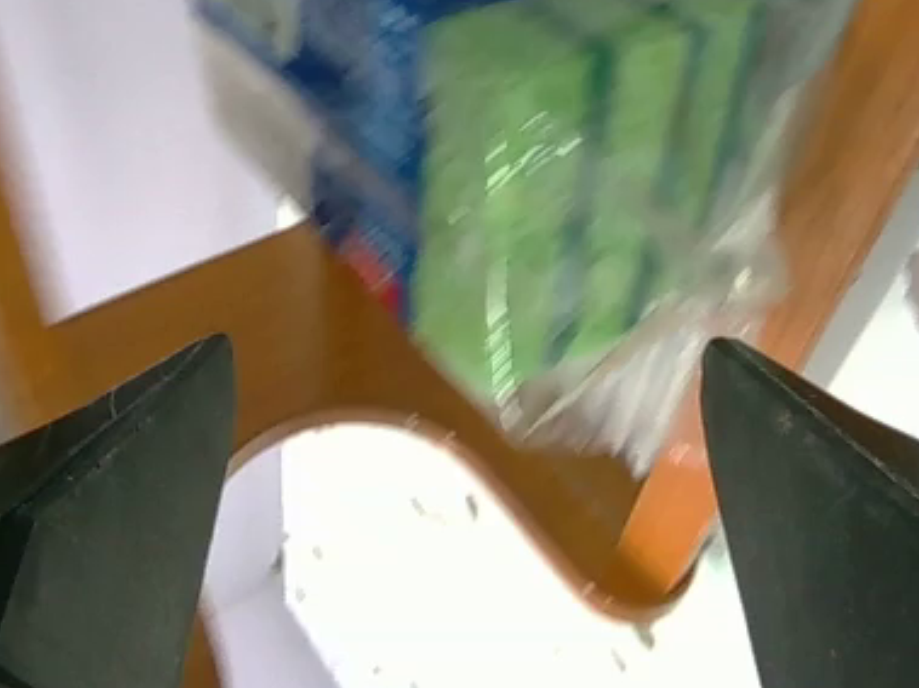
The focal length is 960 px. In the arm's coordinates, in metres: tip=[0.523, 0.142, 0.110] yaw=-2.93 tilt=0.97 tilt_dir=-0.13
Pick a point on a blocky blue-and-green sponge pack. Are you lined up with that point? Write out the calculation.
Blocky blue-and-green sponge pack: at (522, 66)
Where the gripper would land if lowered vertically: (729, 239)
Error right in the picture ≈ -0.009 m
Error up in the picture ≈ 0.042 m
Picture right, in the arm's axes = (cos(yaw), sin(yaw)) = (cos(-2.93), sin(-2.93)) = (-0.978, -0.210)
Picture up, in the arm's axes = (-sin(yaw), cos(yaw)) = (0.210, -0.978)
Move = error right · picture right + error up · picture up = -0.009 · (-0.978, -0.210) + 0.042 · (0.210, -0.978) = (0.018, -0.039) m
New position = tip + move = (0.523, 0.142) + (0.018, -0.039) = (0.541, 0.103) m
Length of the move = √(0.018² + (-0.039)²) = 0.043 m
Lined up (within 0.02 m)? 0.043 ≥ 0.02, so no
